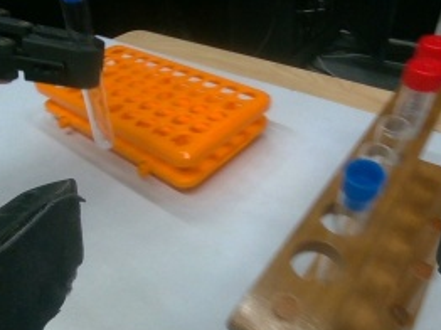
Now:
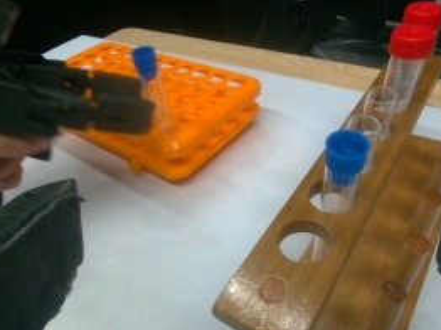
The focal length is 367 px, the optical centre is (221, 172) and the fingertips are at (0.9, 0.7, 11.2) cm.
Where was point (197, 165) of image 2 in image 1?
[205, 175]
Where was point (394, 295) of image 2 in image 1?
[399, 318]
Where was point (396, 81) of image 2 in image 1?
[406, 110]
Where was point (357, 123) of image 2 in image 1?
[370, 150]
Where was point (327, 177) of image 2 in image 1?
[343, 201]
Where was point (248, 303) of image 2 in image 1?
[262, 320]
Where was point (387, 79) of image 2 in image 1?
[399, 108]
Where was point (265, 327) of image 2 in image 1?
out of view
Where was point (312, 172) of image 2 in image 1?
[324, 194]
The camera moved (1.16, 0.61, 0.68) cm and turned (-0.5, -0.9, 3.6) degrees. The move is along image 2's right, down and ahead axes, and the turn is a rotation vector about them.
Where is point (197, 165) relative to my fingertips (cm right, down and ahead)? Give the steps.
In image 1: (205, 175)
Lens distortion: small
With the camera's turn undone = (205, 175) rotated by (0.5, 0.9, -3.6) degrees = (211, 173)
Disparity in x = 211 - 197 = 14 px
Pixels from centre = 211 - 221 = -10 px
Depth = (focal length × move right - pixels from centre × move ahead) / disparity = (367 × 1.16 - (-10) × 0.68) / 14 = (425.72 - (-6.8)) / 14 = 432.52 / 14 = 30.9 cm
Right of the camera = (x - centre x) × depth / focal length = (197 - 221) × 30.9 / 367 = -2.0 cm
Down from the camera = (y - centre y) × depth / focal length = (165 - 172) × 30.9 / 367 = -0.6 cm
From the fingertips = (right, down, depth) - fingertips = (-2.0, -0.6, 30.9) - (0.9, 0.7, 11.2) = (-2.9, -1.3, 19.7) cm
Between the fingers? no
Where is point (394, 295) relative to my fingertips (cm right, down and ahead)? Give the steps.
In image 1: (399, 318)
Lens distortion: small
With the camera's turn undone = (399, 318) rotated by (0.5, 0.9, -3.6) degrees = (414, 304)
Disparity in x = 414 - 394 = 20 px
Pixels from centre = 414 - 221 = 193 px
Depth = (focal length × move right - pixels from centre × move ahead) / disparity = (367 × 1.16 - 193 × 0.68) / 20 = (425.72 - 131.24) / 20 = 294.48 / 20 = 14.7 cm
Right of the camera = (x - centre x) × depth / focal length = (394 - 221) × 14.7 / 367 = 6.9 cm
Down from the camera = (y - centre y) × depth / focal length = (295 - 172) × 14.7 / 367 = 4.9 cm
From the fingertips = (right, down, depth) - fingertips = (6.9, 4.9, 14.7) - (0.9, 0.7, 11.2) = (6.0, 4.2, 3.5) cm
Between the fingers? no
